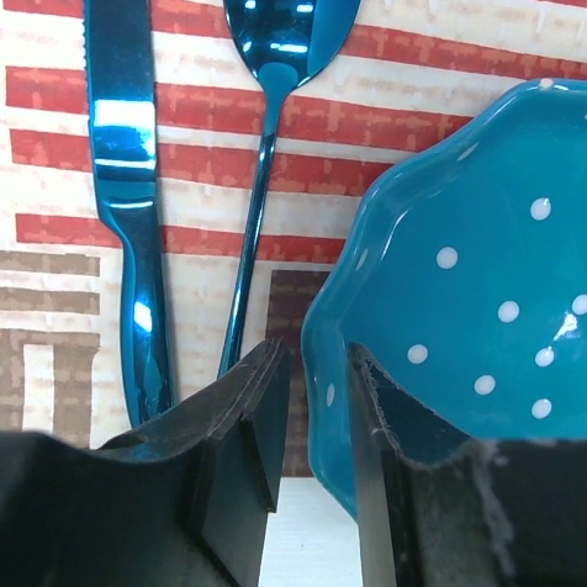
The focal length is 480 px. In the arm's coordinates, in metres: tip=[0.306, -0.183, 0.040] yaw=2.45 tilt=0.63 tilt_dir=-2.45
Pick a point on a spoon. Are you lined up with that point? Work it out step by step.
Spoon: at (287, 37)
Going straight down, the gripper lands at: (312, 339)
Error right in the image ≈ -0.007 m
Error up in the image ≈ 0.089 m
Image right, in the arm's axes = (cos(yaw), sin(yaw)) = (cos(2.45), sin(2.45)) = (-0.770, 0.638)
Image up, in the arm's axes = (-sin(yaw), cos(yaw)) = (-0.638, -0.770)
Move = error right * image right + error up * image up = -0.007 * (-0.770, 0.638) + 0.089 * (-0.638, -0.770) = (-0.051, -0.073) m
Goal = tip + move = (0.306, -0.183) + (-0.051, -0.073) = (0.255, -0.256) m
Length of the move = sqrt((-0.051)^2 + (-0.073)^2) = 0.089 m
Lined up (within 0.02 m)? 0.089 >= 0.02, so no
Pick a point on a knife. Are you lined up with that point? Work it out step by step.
Knife: at (117, 25)
Going straight down, the gripper lands at: (312, 339)
Error right in the image ≈ -0.056 m
Error up in the image ≈ 0.094 m
Image right, in the arm's axes = (cos(yaw), sin(yaw)) = (cos(2.45), sin(2.45)) = (-0.770, 0.638)
Image up, in the arm's axes = (-sin(yaw), cos(yaw)) = (-0.638, -0.770)
Move = error right * image right + error up * image up = -0.056 * (-0.770, 0.638) + 0.094 * (-0.638, -0.770) = (-0.017, -0.108) m
Goal = tip + move = (0.306, -0.183) + (-0.017, -0.108) = (0.289, -0.291) m
Length of the move = sqrt((-0.017)^2 + (-0.108)^2) = 0.109 m
Lined up (within 0.02 m)? 0.109 >= 0.02, so no
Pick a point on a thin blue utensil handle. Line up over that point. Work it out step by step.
Thin blue utensil handle: at (147, 374)
Going straight down, the gripper lands at: (312, 339)
Error right in the image ≈ -0.058 m
Error up in the image ≈ -0.018 m
Image right, in the arm's axes = (cos(yaw), sin(yaw)) = (cos(2.45), sin(2.45)) = (-0.770, 0.638)
Image up, in the arm's axes = (-sin(yaw), cos(yaw)) = (-0.638, -0.770)
Move = error right * image right + error up * image up = -0.058 * (-0.770, 0.638) + (-0.018) * (-0.638, -0.770) = (0.056, -0.023) m
Goal = tip + move = (0.306, -0.183) + (0.056, -0.023) = (0.362, -0.206) m
Length of the move = sqrt(0.056^2 + (-0.023)^2) = 0.061 m
Already lined up (within 0.02 m)? 0.061 >= 0.02, so no
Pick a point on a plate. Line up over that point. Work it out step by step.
Plate: at (525, 273)
Going straight down, the gripper lands at: (312, 339)
Error right in the image ≈ 0.079 m
Error up in the image ≈ 0.016 m
Image right, in the arm's axes = (cos(yaw), sin(yaw)) = (cos(2.45), sin(2.45)) = (-0.770, 0.638)
Image up, in the arm's axes = (-sin(yaw), cos(yaw)) = (-0.638, -0.770)
Move = error right * image right + error up * image up = 0.079 * (-0.770, 0.638) + 0.016 * (-0.638, -0.770) = (-0.071, 0.038) m
Goal = tip + move = (0.306, -0.183) + (-0.071, 0.038) = (0.235, -0.145) m
Length of the move = sqrt((-0.071)^2 + 0.038^2) = 0.081 m
Already lined up (within 0.02 m)? 0.081 >= 0.02, so no
